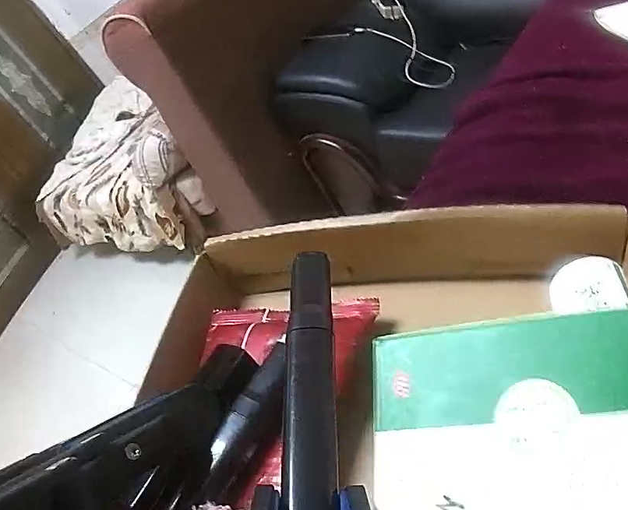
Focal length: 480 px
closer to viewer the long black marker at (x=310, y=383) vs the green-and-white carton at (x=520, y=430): green-and-white carton
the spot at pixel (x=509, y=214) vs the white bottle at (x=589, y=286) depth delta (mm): 31
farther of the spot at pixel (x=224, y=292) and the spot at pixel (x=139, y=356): spot at pixel (x=139, y=356)
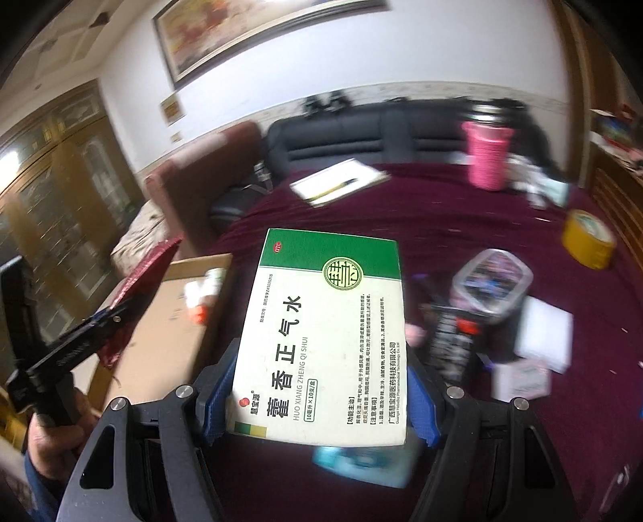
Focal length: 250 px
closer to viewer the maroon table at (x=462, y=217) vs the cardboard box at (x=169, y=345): cardboard box
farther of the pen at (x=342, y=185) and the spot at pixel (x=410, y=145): spot at pixel (x=410, y=145)
